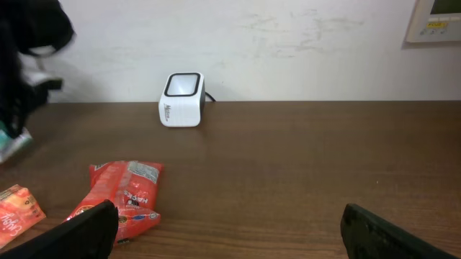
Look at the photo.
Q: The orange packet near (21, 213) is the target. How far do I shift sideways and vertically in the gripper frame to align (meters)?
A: It's 0.254 meters to the left and 0.141 meters down.
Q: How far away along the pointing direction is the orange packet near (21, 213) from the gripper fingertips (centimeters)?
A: Roughly 14.1 centimeters ahead of the tips.
